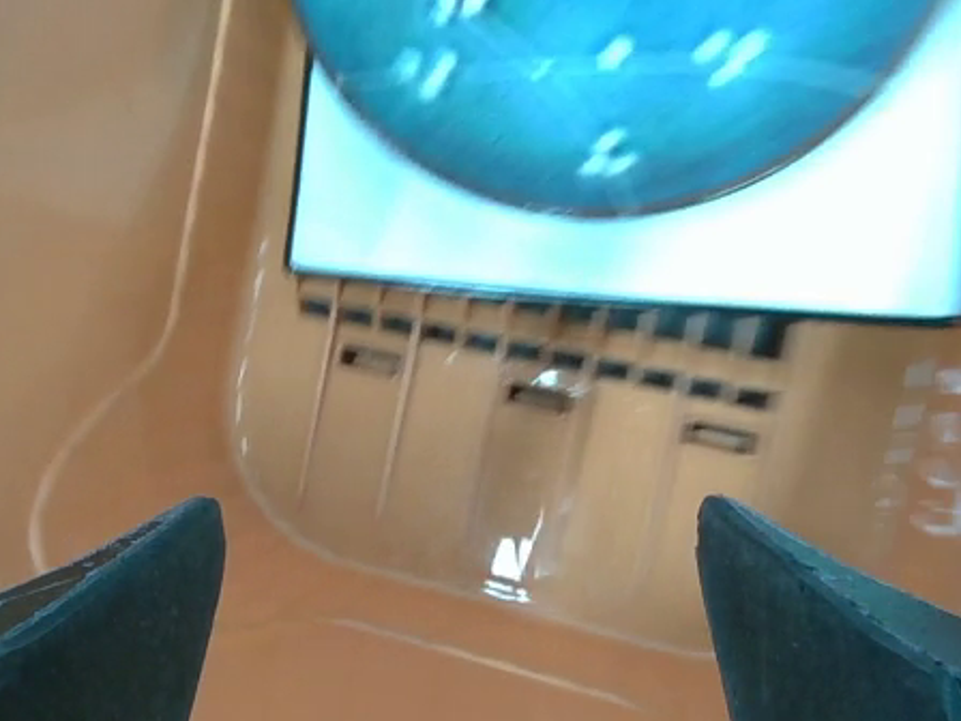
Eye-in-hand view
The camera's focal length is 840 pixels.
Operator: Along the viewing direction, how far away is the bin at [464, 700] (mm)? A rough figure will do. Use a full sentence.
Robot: The camera is separated from the bin by 241 millimeters.
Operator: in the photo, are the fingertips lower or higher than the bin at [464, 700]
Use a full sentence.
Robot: In the photo, the fingertips appear higher than the bin at [464, 700].
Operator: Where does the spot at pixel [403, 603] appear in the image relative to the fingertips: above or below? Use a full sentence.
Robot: In the image, the spot at pixel [403, 603] is below the fingertips.
